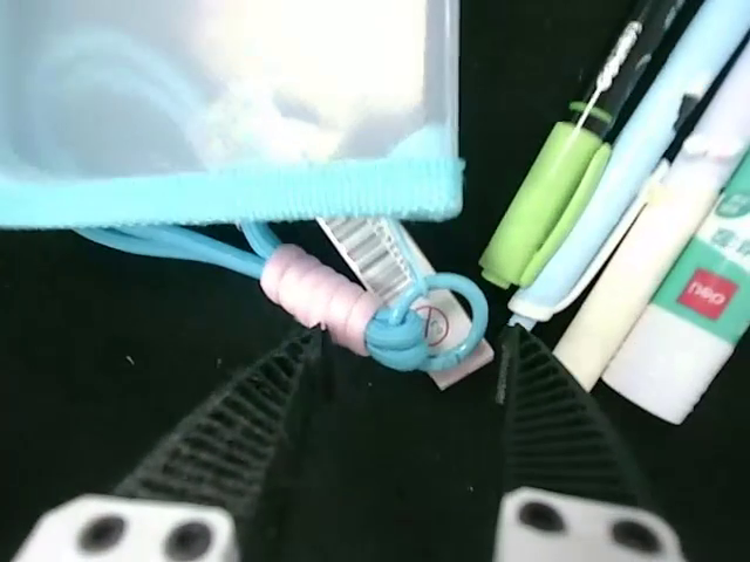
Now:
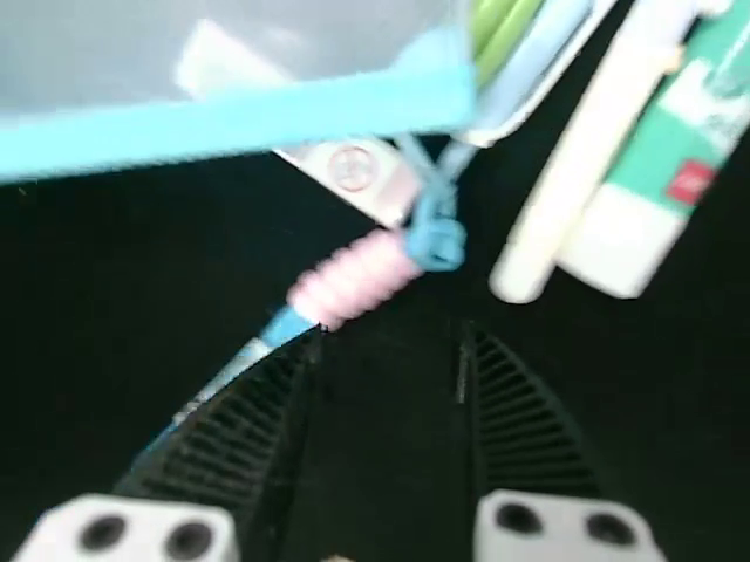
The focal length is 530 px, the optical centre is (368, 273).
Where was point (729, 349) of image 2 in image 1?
out of view
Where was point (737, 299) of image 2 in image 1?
out of view
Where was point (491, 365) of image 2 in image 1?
on the gripper
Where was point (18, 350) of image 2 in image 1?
hidden
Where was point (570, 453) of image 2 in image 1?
on the gripper
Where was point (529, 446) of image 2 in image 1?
on the gripper
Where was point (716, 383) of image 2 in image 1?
out of view
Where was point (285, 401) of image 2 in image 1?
on the gripper
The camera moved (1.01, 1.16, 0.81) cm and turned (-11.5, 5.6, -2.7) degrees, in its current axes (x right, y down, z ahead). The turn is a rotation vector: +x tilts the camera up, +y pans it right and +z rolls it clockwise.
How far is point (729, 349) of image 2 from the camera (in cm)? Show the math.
Match in image 1: out of view, so can't triangulate
Estimated depth ~ 14.3 cm
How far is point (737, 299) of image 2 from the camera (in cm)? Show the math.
Match in image 1: out of view, so can't triangulate
Estimated depth ~ 13.8 cm
